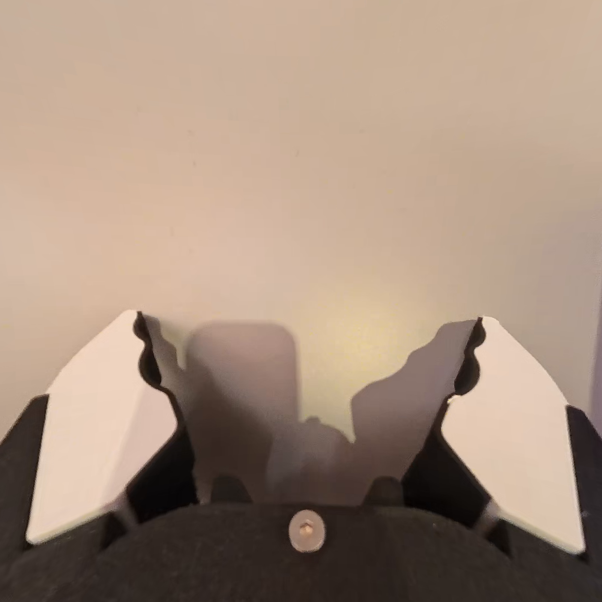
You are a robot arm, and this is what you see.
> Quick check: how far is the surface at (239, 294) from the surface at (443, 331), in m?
0.092 metres or so.
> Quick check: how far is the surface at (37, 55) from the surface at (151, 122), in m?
0.066 metres or so.
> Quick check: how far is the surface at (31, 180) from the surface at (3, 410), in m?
0.104 metres or so.
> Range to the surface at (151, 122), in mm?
Somewhere near 152 millimetres.
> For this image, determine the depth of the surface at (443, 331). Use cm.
Close to 13.1 centimetres.
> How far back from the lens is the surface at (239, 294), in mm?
It's roughly 137 millimetres from the lens.
